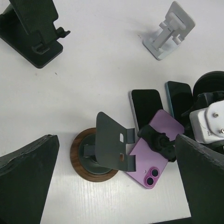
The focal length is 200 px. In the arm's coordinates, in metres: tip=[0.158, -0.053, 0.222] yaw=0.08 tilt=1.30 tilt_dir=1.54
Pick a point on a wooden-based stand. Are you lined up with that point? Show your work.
Wooden-based stand: pixel (81, 163)
Spot straight below the gripper: (68, 172)
Offset right in the image: about 0.017 m
Offset up in the image: about 0.015 m
Image right, in the arm's axes = (cos(yaw), sin(yaw)) = (cos(0.08), sin(0.08)) = (0.997, 0.080)
Image up, in the arm's axes = (-sin(yaw), cos(yaw)) = (-0.080, 0.997)
Move = offset right * image right + offset up * image up = 0.017 * (0.997, 0.080) + 0.015 * (-0.080, 0.997) = (0.016, 0.016) m
Target = tip + move = (0.158, -0.053) + (0.016, 0.016) = (0.174, -0.037) m
Distance to move = sqrt(0.016^2 + 0.016^2) = 0.023 m
Lined up (within 0.02 m)? 0.023 >= 0.02, so no
